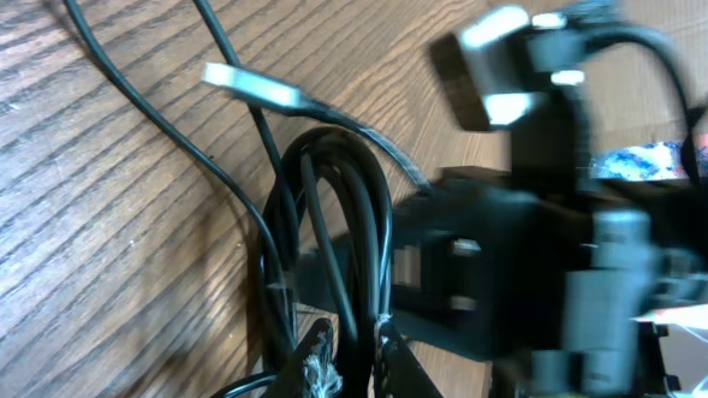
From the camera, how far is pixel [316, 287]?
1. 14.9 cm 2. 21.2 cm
1
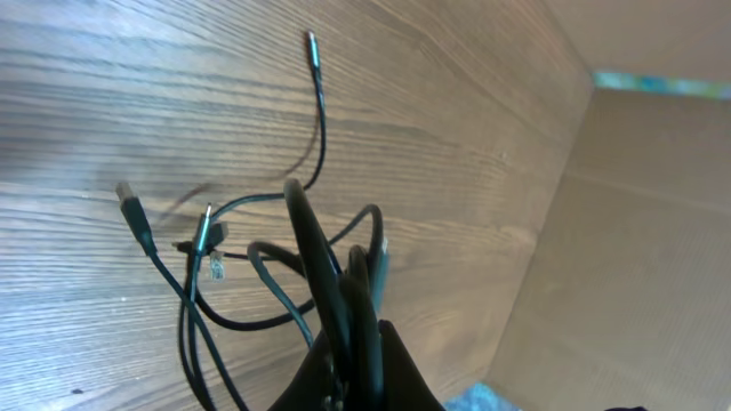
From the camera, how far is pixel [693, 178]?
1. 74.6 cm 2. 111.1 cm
1
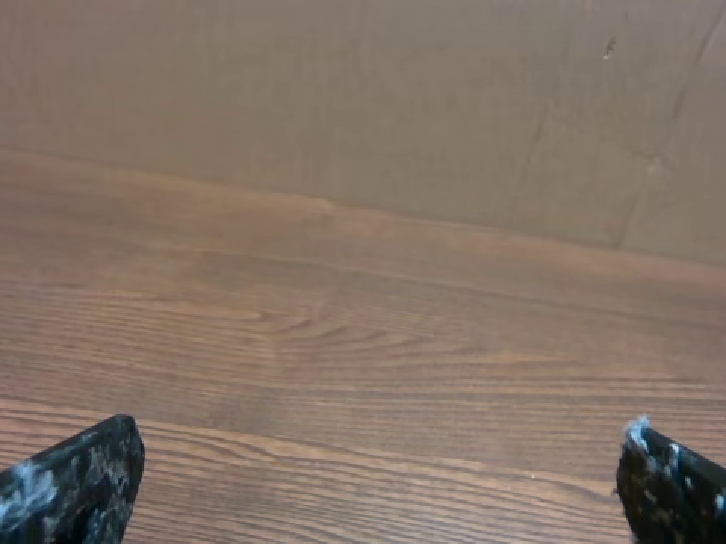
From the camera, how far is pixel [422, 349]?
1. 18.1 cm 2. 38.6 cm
2
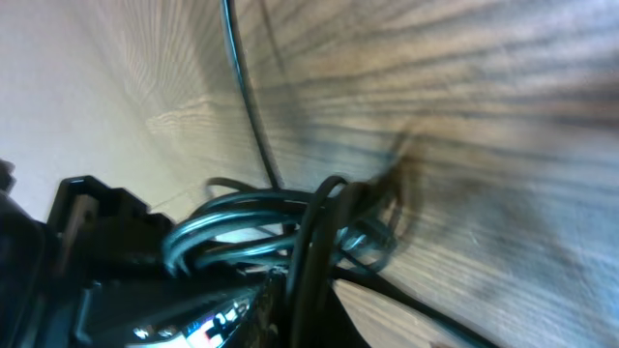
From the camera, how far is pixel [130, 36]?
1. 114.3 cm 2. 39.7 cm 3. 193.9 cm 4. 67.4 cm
2
